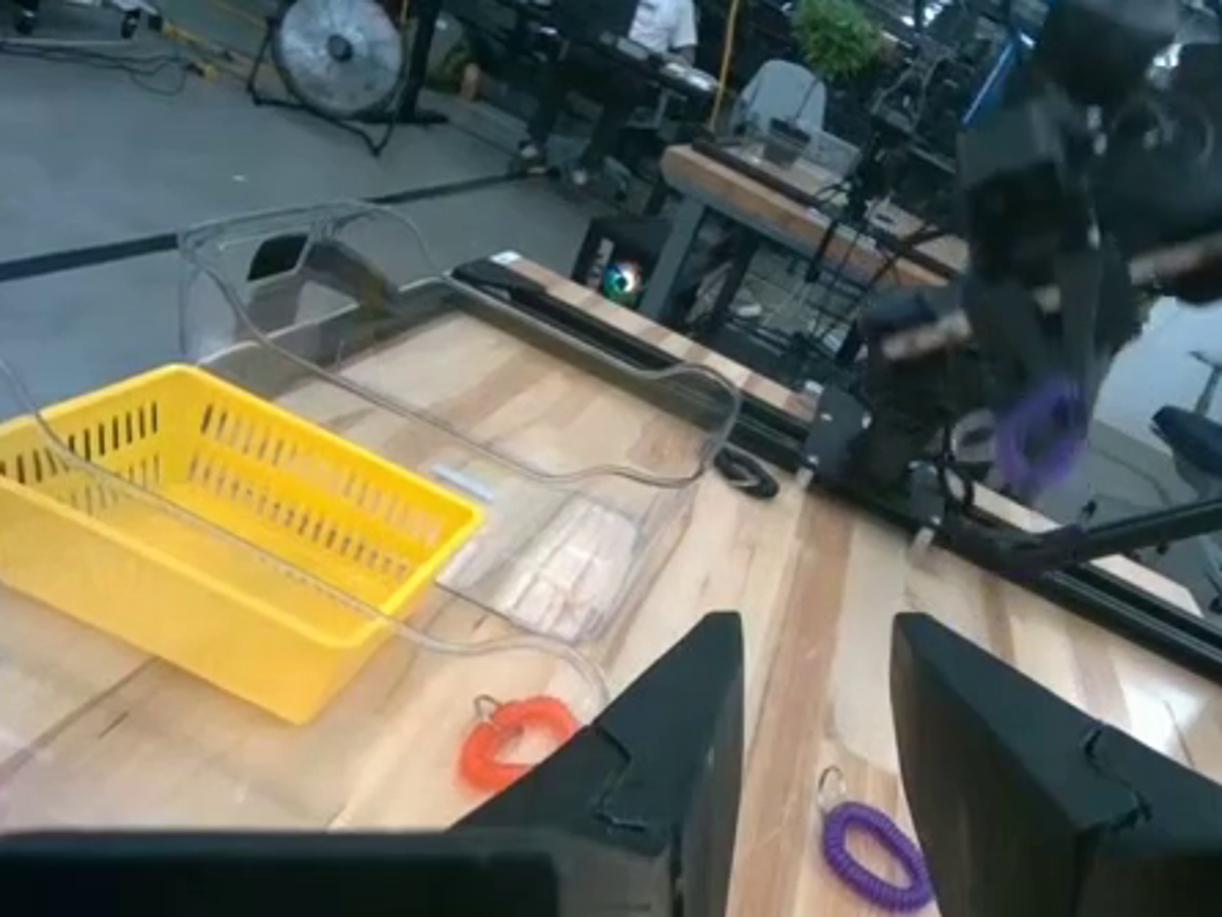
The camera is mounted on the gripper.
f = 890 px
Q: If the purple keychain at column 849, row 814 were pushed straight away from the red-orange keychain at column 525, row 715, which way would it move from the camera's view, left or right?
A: right
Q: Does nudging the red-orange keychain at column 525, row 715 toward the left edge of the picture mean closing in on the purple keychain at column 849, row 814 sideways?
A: no
